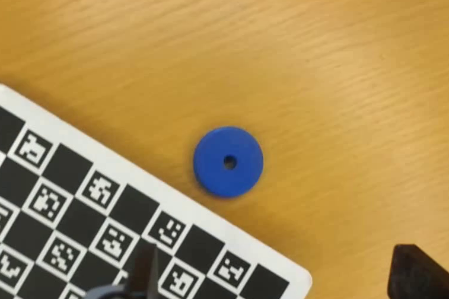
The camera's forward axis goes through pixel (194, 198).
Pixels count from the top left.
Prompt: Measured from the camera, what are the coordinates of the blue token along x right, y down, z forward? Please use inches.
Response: (0.7, -1.0, 9.1)

